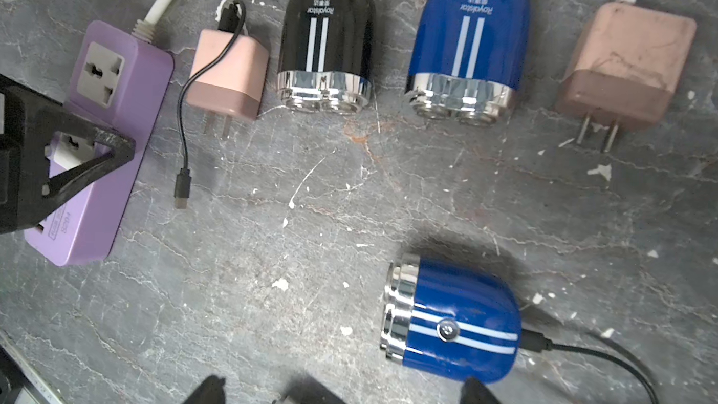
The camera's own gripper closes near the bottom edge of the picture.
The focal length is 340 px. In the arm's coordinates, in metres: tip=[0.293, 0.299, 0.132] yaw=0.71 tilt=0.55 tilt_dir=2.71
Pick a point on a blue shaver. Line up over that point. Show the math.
Blue shaver: at (451, 326)
Spot straight below the gripper: (390, 304)
Gap right in the picture ≈ 0.031 m
Gap up in the picture ≈ -0.008 m
Picture right, in the arm's axes = (cos(yaw), sin(yaw)) = (cos(0.71), sin(0.71)) = (0.758, 0.652)
Picture up, in the arm's axes = (-sin(yaw), cos(yaw)) = (-0.652, 0.758)
Move = gap right × picture right + gap up × picture up = 0.031 × (0.758, 0.652) + (-0.008) × (-0.652, 0.758) = (0.029, 0.014) m
Goal = tip + move = (0.293, 0.299) + (0.029, 0.014) = (0.322, 0.313) m
Distance to move = √(0.029² + 0.014²) = 0.032 m
Lined up to begin with (within 0.02 m)? 0.032 ≥ 0.02, so no
